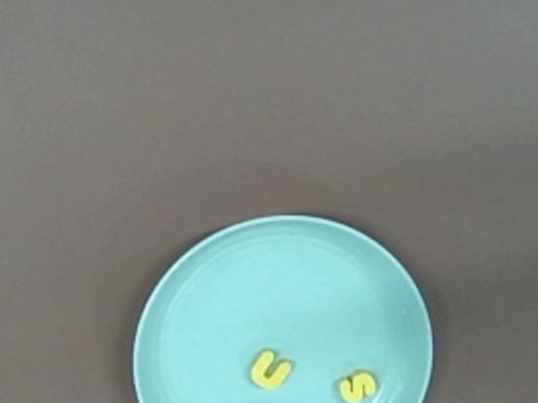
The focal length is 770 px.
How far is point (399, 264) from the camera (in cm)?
49.1
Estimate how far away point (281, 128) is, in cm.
48.8
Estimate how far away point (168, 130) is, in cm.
48.6
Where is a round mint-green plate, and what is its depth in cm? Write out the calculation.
Position in the image: (305, 290)
Edge pixels: (134, 357), (431, 357)
Apparent size = 431 - 134 = 297 px
Actual size ≈ 19.7 cm
Depth = focal length · actual size / apparent size = 770 · 19.7 / 297 = 51.1 cm
